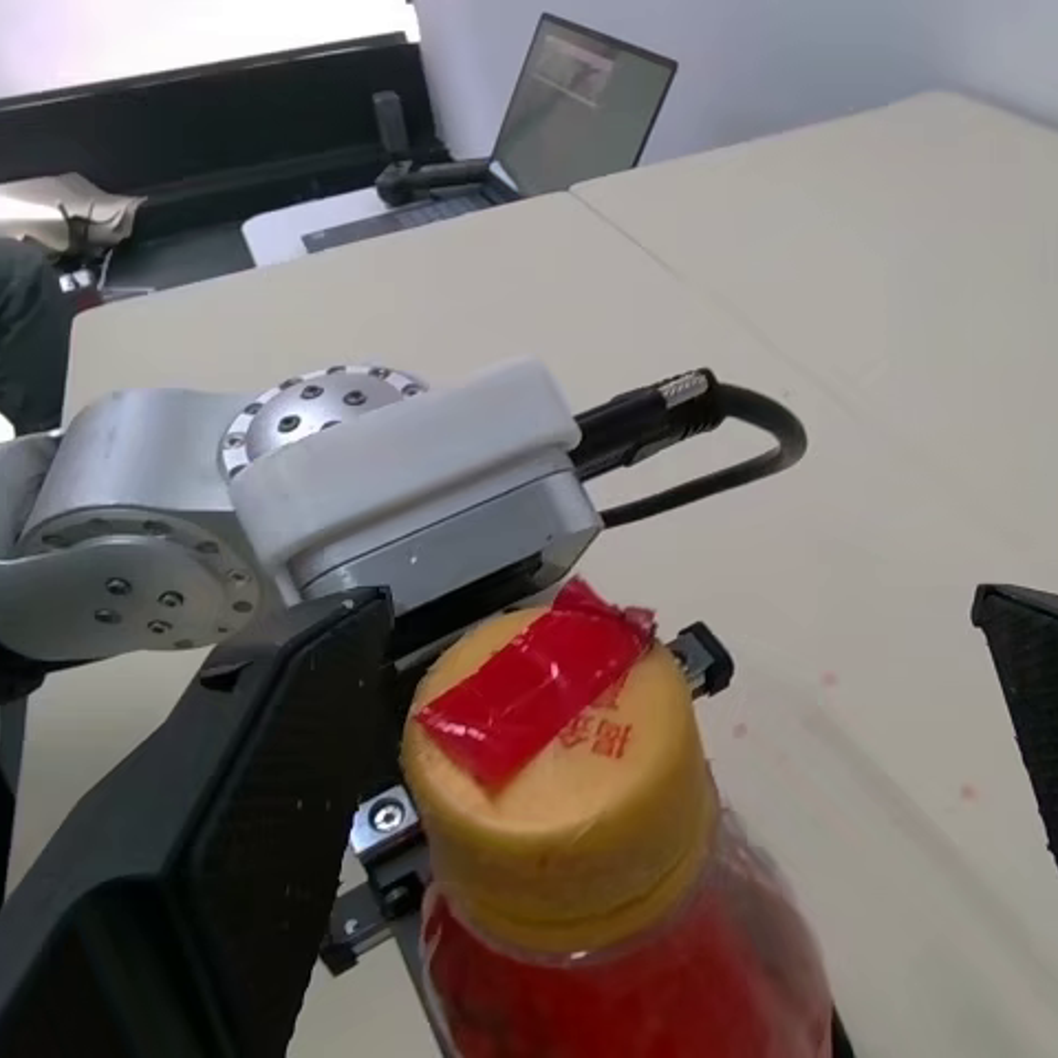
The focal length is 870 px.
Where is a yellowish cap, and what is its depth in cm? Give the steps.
Pixel: (558, 860)
Opposite edges: (421, 813), (700, 745)
Size in the image = sqrt((700 - 421)**2 + (813 - 745)**2) = 287 px
Physical size ~ 2.8 cm
Depth = focal length * physical size / size in the image = 870 * 2.8 / 287 = 8.5 cm
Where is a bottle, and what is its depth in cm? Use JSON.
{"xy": [609, 920], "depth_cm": 8.6}
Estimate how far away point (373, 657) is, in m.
0.099
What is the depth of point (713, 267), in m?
0.587
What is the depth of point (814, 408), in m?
0.449
